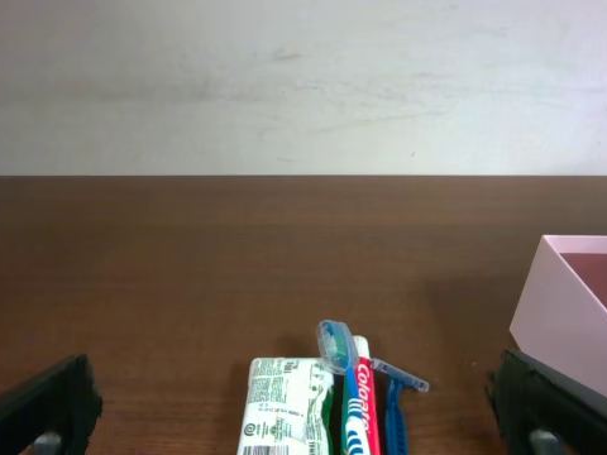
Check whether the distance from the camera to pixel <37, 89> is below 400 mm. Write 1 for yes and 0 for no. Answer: 0
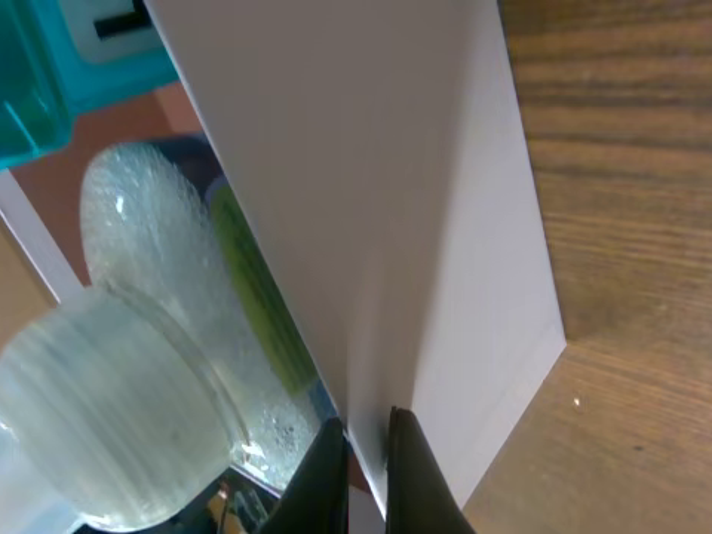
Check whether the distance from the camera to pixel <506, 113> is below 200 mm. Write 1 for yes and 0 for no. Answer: 1
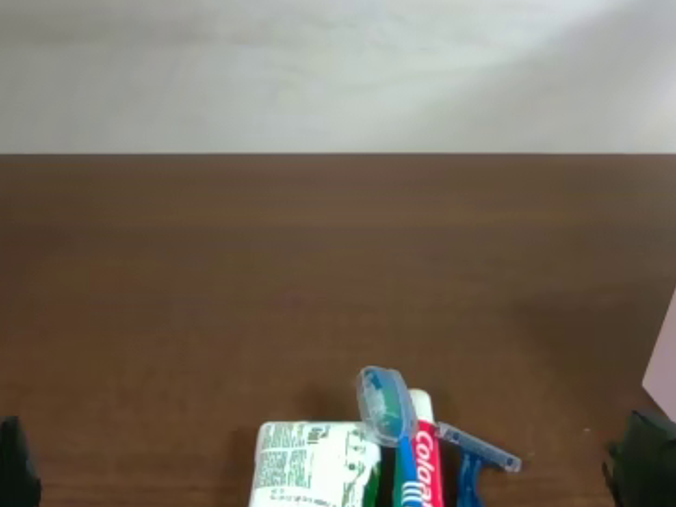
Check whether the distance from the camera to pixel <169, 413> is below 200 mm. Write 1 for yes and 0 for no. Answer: 0
